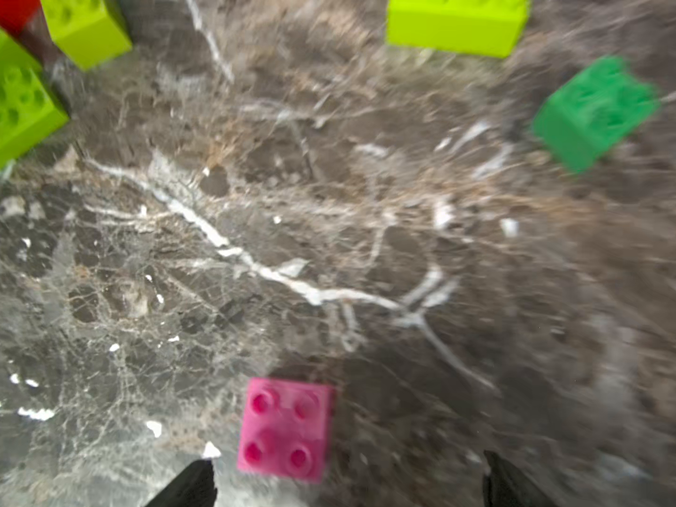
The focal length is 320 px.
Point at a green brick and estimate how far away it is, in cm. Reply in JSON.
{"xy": [465, 26], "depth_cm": 15.4}
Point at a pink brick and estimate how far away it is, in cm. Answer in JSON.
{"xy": [283, 447], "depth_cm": 11.7}
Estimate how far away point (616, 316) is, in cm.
13.8
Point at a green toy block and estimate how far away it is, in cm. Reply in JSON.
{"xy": [594, 111], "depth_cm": 13.6}
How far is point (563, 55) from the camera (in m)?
0.164
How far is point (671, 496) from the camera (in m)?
0.124
